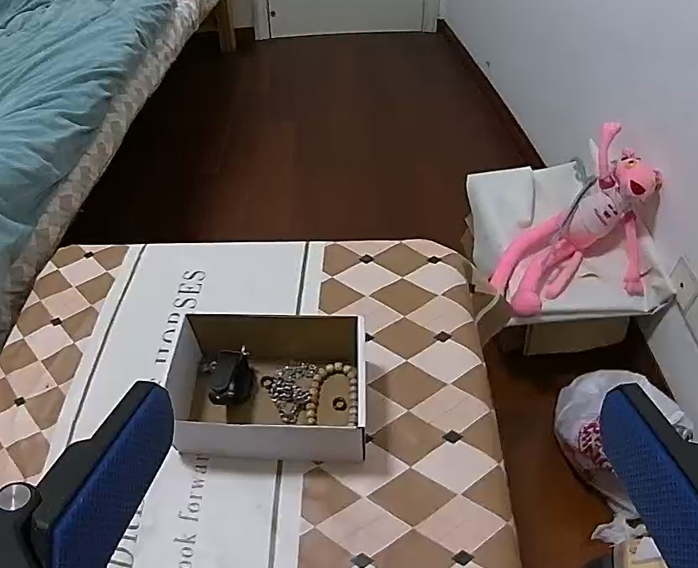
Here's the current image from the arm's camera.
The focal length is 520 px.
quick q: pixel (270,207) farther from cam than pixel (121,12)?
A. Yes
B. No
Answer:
A.
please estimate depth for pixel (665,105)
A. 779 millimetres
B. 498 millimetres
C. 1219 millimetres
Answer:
A.
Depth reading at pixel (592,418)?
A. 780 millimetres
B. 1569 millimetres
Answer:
A.
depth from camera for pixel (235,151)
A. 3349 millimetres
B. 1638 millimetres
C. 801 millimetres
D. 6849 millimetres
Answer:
B.
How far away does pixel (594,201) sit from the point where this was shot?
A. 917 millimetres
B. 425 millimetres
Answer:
A.
